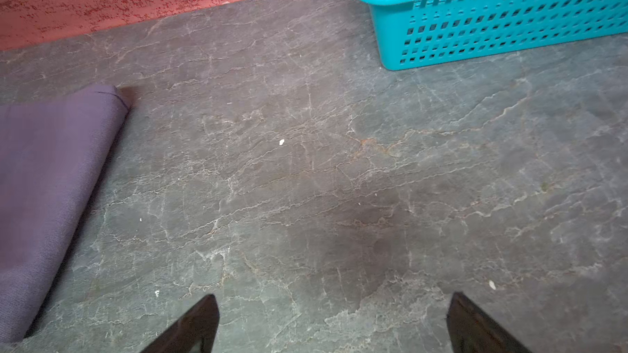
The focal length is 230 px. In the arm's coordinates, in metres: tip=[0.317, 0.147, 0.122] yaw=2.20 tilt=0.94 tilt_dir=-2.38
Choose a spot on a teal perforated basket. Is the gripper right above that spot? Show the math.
Teal perforated basket: at (506, 38)
Spot straight below the gripper: (355, 308)
Gap right in the picture ≈ 0.170 m
Gap up in the picture ≈ 0.236 m
Picture right, in the arm's axes = (cos(yaw), sin(yaw)) = (cos(2.20), sin(2.20)) = (-0.589, 0.808)
Picture up, in the arm's axes = (-sin(yaw), cos(yaw)) = (-0.808, -0.589)
Move = gap right × picture right + gap up × picture up = 0.170 × (-0.589, 0.808) + 0.236 × (-0.808, -0.589) = (-0.291, -0.002) m
Goal = tip + move = (0.317, 0.147) + (-0.291, -0.002) = (0.026, 0.145) m
Distance to move = √((-0.291)² + (-0.002)²) = 0.291 m
Lined up (within 0.02 m)? 0.291 ≥ 0.02, so no
